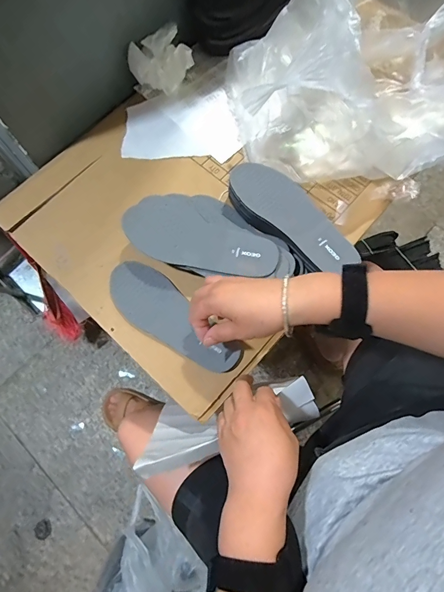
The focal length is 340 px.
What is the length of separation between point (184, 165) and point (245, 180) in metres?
0.115

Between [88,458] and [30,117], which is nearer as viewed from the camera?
[30,117]

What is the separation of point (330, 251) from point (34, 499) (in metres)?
0.977

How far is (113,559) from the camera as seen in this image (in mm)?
798

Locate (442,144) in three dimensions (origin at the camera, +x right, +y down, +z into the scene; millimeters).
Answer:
(295, -204, 462)

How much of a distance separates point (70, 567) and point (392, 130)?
1140 mm

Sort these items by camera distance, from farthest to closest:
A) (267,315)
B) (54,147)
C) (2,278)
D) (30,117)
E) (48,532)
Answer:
(2,278)
(48,532)
(54,147)
(30,117)
(267,315)

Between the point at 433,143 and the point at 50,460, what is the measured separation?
3.581ft

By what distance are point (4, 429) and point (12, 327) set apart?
0.292 meters

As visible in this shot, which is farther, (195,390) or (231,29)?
(231,29)

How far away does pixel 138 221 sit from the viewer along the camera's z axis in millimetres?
442

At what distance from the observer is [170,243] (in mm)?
437

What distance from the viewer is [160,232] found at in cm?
44.0

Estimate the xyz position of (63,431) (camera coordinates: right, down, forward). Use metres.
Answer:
(-0.438, 0.374, 0.951)

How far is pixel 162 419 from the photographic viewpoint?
0.481 m

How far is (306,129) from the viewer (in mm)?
458

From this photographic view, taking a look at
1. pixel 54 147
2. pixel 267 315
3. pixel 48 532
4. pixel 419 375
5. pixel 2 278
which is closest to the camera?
pixel 267 315

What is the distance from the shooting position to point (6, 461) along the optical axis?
3.046ft

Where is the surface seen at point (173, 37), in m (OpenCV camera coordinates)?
(-0.076, -0.400, 0.533)

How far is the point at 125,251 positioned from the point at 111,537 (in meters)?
0.791

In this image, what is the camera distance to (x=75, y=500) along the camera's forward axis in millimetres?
903

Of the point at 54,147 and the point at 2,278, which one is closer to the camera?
the point at 54,147

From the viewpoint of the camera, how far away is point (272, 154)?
517 mm
